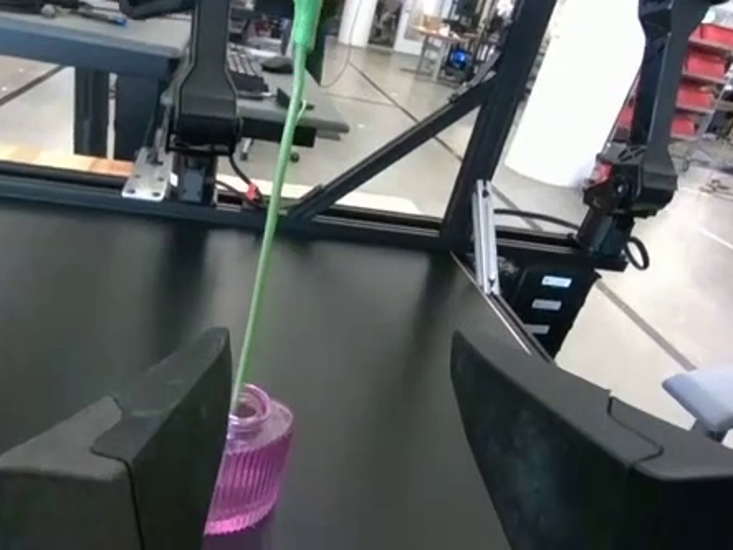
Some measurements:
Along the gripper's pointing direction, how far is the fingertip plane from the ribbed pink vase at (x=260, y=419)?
approx. 142 millimeters
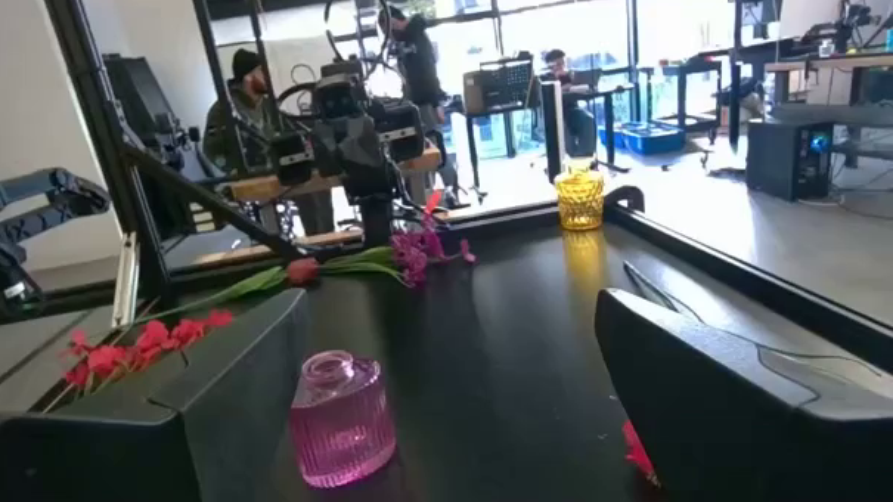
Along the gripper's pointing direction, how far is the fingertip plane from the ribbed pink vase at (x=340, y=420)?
approx. 151 millimeters
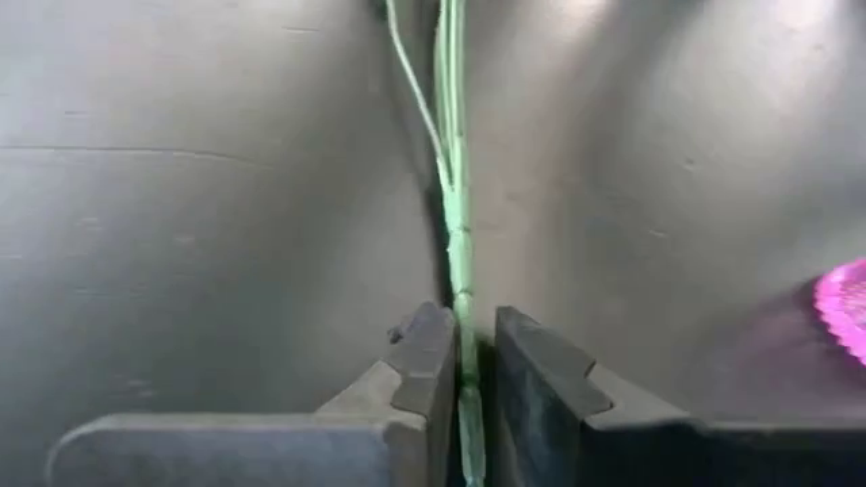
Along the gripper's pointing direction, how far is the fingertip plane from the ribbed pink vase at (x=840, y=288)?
approx. 24 millimeters
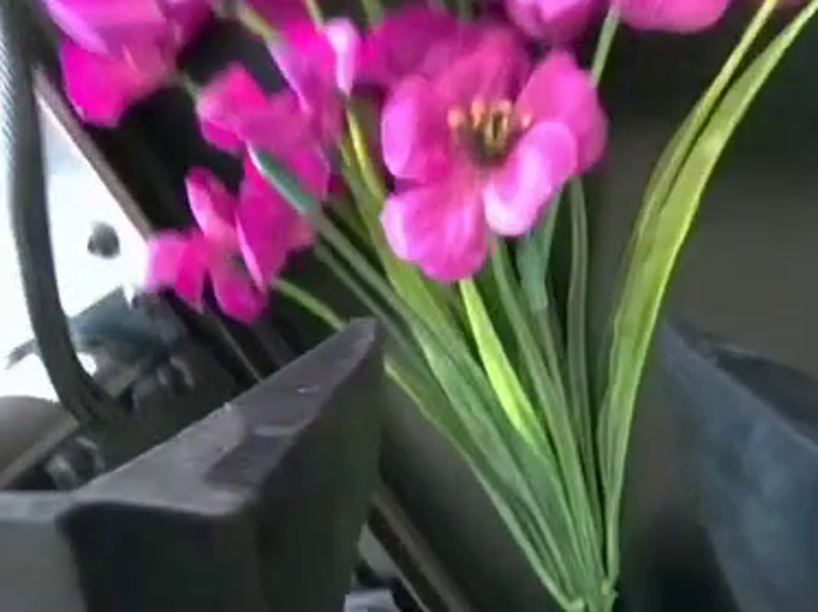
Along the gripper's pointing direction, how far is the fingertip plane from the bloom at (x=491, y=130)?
approx. 7 millimeters
